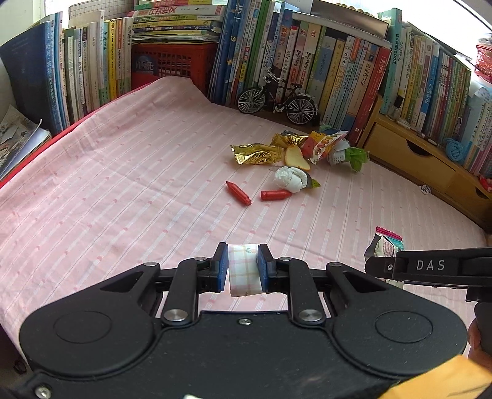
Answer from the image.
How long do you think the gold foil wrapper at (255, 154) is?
7 cm
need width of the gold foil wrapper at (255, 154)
3 cm
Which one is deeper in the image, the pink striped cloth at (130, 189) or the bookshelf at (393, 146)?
the bookshelf
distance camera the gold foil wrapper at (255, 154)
35 cm
